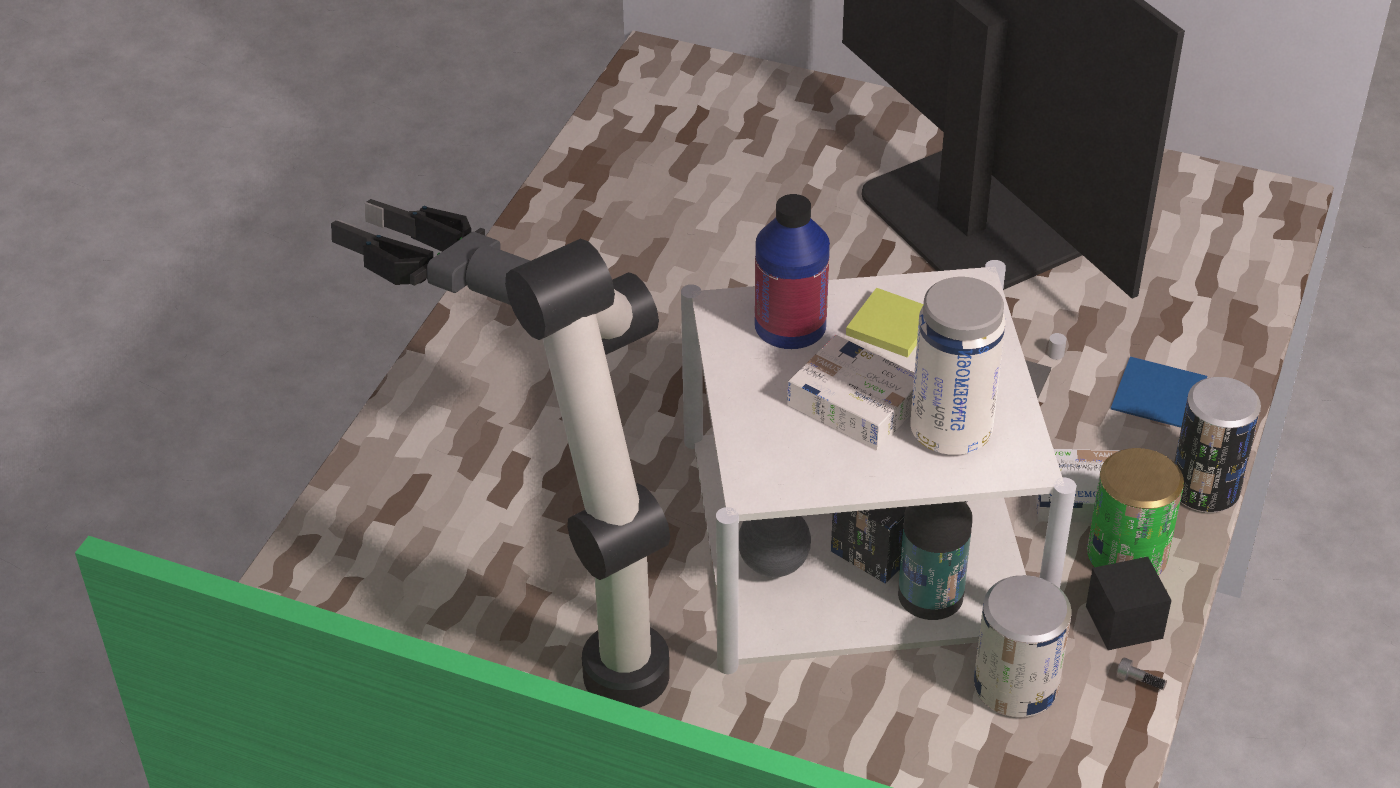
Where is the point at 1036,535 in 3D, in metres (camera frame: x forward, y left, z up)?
(2.030, -0.315, -0.132)

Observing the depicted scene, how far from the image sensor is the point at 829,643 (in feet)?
6.33

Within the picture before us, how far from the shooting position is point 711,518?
6.688ft

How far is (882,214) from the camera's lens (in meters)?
2.35

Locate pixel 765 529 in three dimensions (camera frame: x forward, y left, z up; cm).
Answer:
(194.3, -5.9, -12.1)

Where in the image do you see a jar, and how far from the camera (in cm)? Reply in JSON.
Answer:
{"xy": [957, 365], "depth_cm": 175.2}

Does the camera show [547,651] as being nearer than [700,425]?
Yes

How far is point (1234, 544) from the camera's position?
2817mm

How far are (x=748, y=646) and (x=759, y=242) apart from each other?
359mm

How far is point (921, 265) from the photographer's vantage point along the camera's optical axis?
2306 millimetres

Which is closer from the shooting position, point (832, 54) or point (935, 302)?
point (935, 302)

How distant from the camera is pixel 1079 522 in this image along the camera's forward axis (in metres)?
2.04

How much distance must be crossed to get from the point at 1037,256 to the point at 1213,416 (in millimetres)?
387

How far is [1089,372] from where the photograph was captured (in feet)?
7.17

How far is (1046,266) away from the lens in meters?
2.29

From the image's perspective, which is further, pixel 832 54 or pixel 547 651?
pixel 832 54

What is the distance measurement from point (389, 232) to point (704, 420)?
55.64 inches

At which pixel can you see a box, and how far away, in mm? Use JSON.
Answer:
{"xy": [853, 391], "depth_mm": 1845}

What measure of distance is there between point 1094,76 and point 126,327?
1757 millimetres
